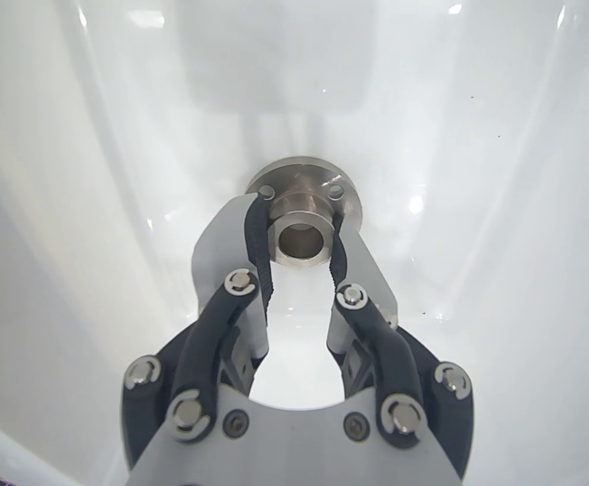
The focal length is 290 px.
Measured point to point, the surface at (167,304) and the surface at (275,213) are 10.4cm apart.
The direct distance between the surface at (380,364) and the surface at (169,255) works out to 12.3cm.
From the camera's viewpoint, the closer of the surface at (167,304) and the surface at (169,255) is the surface at (169,255).
In this image, the depth of the surface at (223,62) is roughly 9.7cm.
In this image, the depth of the surface at (457,98) is roughly 10.3cm.
Seen from the camera, the surface at (380,364) lies at a depth of 7.1cm.
